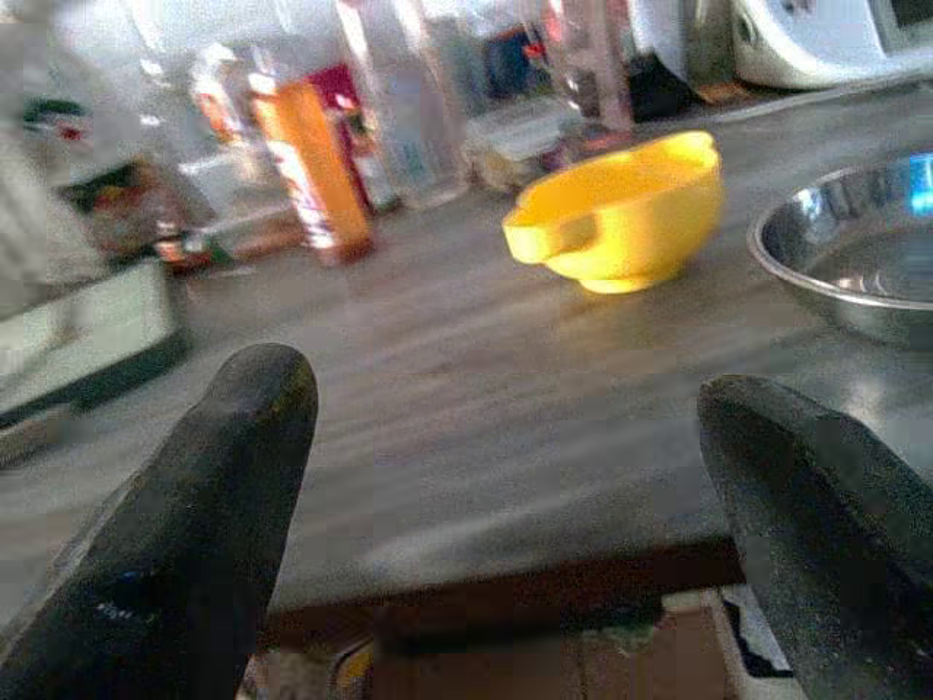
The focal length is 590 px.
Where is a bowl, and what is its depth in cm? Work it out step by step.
Location: (626, 215)
Edges: (510, 254), (723, 192)
Apparent span = √((723 − 510)² + (254 − 192)²) = 222 px
Real span ≈ 10.2 cm
Distance = focal length × real span ÷ apparent span = 590 × 10.2 ÷ 222 = 27.1 cm
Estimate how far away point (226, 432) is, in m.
0.072
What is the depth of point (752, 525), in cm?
8.6
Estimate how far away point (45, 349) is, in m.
0.474
